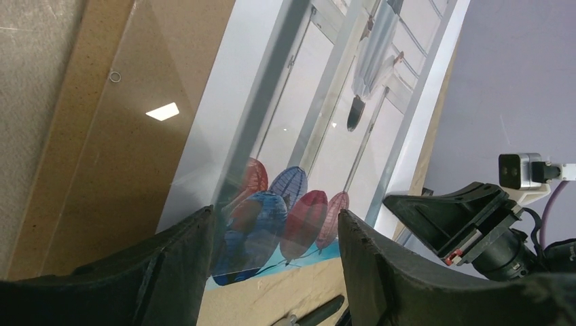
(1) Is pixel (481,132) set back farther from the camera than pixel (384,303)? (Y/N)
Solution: Y
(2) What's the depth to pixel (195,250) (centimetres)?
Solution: about 11.4 centimeters
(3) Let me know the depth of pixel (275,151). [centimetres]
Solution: about 18.1 centimeters
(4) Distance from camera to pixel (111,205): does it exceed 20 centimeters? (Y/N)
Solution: N
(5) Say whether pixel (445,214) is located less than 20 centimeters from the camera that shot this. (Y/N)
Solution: N
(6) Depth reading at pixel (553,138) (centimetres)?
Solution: about 47.1 centimeters
